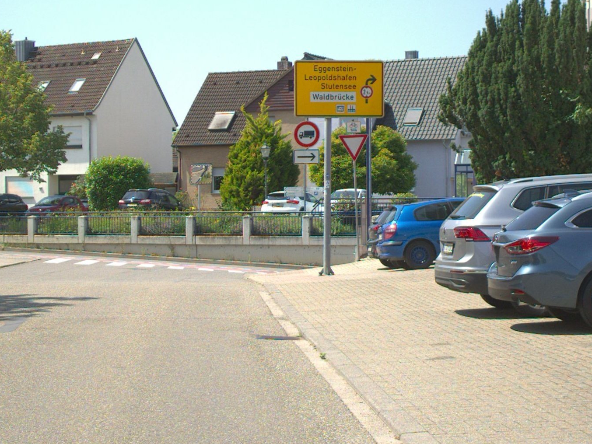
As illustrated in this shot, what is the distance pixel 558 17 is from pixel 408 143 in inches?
1860

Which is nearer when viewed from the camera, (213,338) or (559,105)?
(213,338)

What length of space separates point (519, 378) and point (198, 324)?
6.77m

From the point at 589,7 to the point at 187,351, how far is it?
16060 mm

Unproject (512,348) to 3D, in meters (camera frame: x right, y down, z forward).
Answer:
(2.11, 1.23, 14.69)

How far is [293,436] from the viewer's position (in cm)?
982

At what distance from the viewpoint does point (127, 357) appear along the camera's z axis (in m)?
14.4

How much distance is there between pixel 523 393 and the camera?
11.5 meters

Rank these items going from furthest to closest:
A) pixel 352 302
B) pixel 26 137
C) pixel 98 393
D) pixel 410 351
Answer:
pixel 26 137
pixel 352 302
pixel 410 351
pixel 98 393

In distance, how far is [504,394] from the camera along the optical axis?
11.4 metres

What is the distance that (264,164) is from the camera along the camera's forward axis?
77.9 meters

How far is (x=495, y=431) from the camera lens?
958cm

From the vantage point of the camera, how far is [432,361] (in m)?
13.8

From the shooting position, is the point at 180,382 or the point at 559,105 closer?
the point at 180,382

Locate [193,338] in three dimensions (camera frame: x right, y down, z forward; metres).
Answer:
(-1.14, 1.28, 16.51)

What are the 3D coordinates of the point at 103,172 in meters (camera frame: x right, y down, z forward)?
(-10.20, -2.62, 79.41)

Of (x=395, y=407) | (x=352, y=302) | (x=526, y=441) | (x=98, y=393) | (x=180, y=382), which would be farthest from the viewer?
(x=352, y=302)

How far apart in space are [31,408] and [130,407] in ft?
2.34

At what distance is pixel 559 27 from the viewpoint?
1130 inches

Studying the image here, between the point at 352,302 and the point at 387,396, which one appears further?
the point at 352,302

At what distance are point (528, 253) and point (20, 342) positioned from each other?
5445mm

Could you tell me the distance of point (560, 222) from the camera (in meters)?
15.6

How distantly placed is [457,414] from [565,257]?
550 cm
